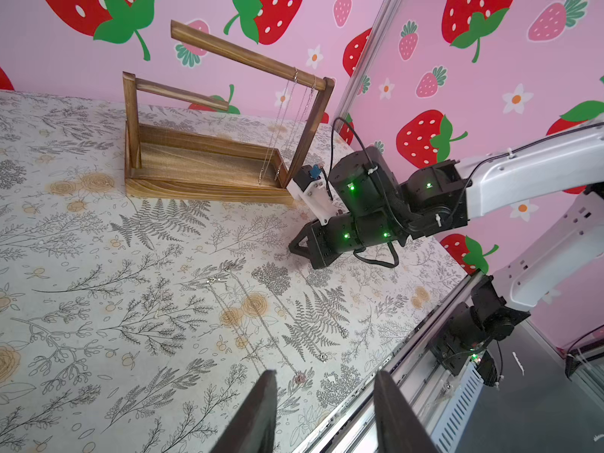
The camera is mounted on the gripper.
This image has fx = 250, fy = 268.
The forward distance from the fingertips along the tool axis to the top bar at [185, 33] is 12.0 inches.
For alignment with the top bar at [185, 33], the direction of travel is left.
